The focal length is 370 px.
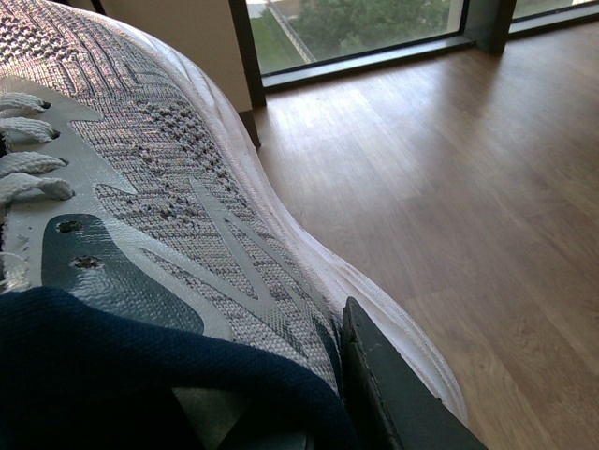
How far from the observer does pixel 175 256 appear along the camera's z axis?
77 millimetres

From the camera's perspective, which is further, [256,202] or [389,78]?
[389,78]

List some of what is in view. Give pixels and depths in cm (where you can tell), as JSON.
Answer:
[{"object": "window", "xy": [356, 28]}, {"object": "grey knit sneaker", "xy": [179, 197], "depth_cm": 9.5}]

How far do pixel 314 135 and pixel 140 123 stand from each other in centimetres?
102.7

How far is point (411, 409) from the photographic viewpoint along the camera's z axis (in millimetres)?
62

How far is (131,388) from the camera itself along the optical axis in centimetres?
6.2

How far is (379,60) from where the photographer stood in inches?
49.84

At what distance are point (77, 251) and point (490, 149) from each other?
3.510ft

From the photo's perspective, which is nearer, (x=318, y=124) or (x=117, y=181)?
(x=117, y=181)

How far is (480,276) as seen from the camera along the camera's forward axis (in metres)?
0.701

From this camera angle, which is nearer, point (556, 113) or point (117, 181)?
point (117, 181)

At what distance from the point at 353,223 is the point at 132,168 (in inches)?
29.20

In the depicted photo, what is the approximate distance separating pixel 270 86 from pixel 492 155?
72.1 cm

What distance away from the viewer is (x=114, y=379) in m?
0.061

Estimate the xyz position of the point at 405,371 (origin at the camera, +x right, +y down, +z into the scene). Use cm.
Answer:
(2.0, 2.7, 7.1)

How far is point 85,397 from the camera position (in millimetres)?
63

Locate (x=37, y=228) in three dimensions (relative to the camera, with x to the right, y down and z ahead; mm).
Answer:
(-53, 0, 74)

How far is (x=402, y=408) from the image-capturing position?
0.063 meters
